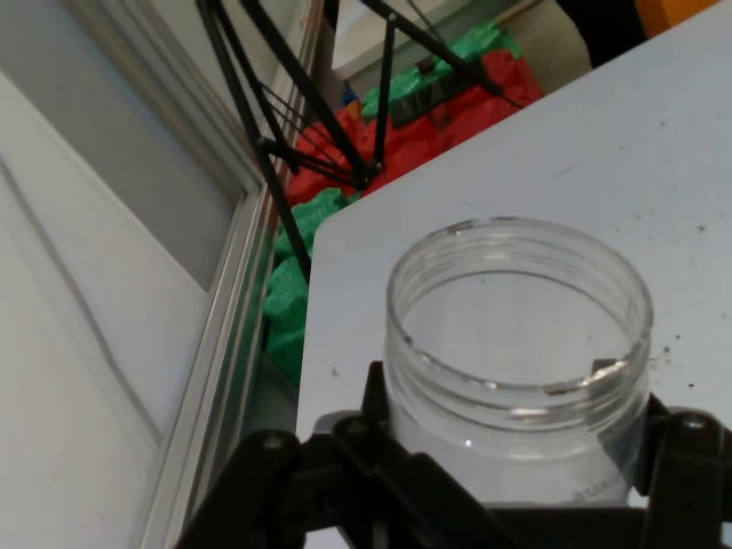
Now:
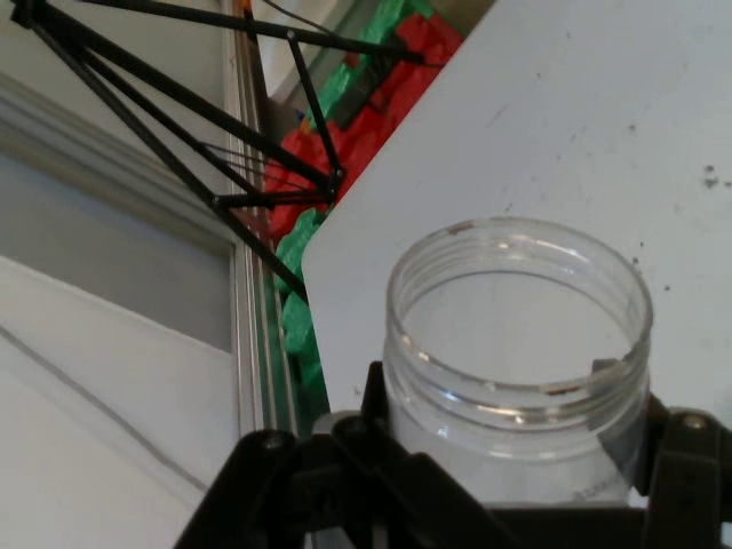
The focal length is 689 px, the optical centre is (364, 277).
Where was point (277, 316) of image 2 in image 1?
[265, 274]
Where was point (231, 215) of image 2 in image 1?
[268, 160]
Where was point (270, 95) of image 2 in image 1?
[335, 67]
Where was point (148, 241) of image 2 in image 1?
[168, 154]
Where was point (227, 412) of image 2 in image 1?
[184, 345]
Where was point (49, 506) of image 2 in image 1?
out of view
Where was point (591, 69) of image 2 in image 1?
[677, 161]
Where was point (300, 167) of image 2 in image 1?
[344, 144]
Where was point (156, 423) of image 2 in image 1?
[116, 328]
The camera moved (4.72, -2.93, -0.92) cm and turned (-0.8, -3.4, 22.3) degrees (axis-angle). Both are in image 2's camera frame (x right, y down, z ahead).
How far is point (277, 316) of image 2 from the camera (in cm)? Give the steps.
Same point in image 1: (265, 274)
Lens distortion: small
Corrected for the turn = (265, 274) rotated by (0.8, 3.4, -22.3) degrees = (310, 294)
Disparity in x = 310 - 277 = 33 px
Pixels from centre = 310 - 364 = -54 px
Depth = (focal length * move right - pixels from centre * move ahead) / disparity = (689 * 4.72 - (-54) * (-0.92)) / 33 = (3252.08 - 49.68) / 33 = 3202.4 / 33 = 97.0 cm
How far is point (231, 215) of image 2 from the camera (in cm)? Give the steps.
Same point in image 1: (268, 160)
Lens distortion: small
Corrected for the turn = (268, 160) rotated by (0.8, 3.4, -22.3) degrees = (270, 188)
Disparity in x = 270 - 231 = 39 px
Pixels from centre = 270 - 364 = -94 px
Depth = (focal length * move right - pixels from centre * move ahead) / disparity = (689 * 4.72 - (-94) * (-0.92)) / 39 = (3252.08 - 86.48) / 39 = 3165.6 / 39 = 81.2 cm
